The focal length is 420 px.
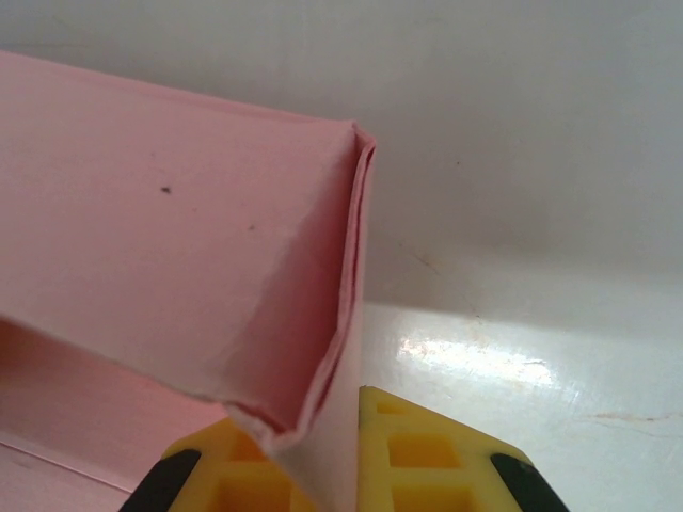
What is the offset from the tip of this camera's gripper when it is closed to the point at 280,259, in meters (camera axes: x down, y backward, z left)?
(-0.033, -0.010, 0.016)

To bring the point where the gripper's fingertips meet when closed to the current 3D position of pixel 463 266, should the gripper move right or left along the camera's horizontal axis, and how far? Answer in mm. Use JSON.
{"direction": "right", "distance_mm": 31}

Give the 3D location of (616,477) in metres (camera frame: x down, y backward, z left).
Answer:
(0.062, -0.116, -0.078)

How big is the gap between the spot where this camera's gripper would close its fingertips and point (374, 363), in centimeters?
3.1

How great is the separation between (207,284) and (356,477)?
0.201ft

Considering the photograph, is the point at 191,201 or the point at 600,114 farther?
the point at 191,201

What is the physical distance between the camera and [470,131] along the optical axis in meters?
0.10

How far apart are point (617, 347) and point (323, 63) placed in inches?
4.00

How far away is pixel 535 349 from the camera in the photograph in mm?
110

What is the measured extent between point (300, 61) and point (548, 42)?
5.5 cm

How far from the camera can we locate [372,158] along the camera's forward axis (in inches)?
4.13

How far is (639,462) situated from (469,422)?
4.6 centimetres

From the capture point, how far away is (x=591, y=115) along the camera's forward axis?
9.1 centimetres

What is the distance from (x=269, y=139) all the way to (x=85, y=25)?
0.190 ft

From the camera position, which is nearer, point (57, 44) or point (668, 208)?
point (668, 208)

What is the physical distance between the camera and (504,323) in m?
0.11

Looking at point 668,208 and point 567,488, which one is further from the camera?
point 567,488

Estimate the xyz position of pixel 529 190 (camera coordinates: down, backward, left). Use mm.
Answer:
(-16, -98, -45)

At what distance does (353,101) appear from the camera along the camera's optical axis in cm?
10.2

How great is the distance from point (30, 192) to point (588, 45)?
5.60 inches

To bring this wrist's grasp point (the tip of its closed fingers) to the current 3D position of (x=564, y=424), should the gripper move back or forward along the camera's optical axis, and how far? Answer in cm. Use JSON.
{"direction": "forward", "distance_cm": 2.1}

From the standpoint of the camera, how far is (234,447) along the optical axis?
6.5 centimetres

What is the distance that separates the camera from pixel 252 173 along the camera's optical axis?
0.11 metres

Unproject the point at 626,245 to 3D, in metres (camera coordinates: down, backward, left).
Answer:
(-0.002, -0.097, -0.067)

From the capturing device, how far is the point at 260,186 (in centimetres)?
11.1
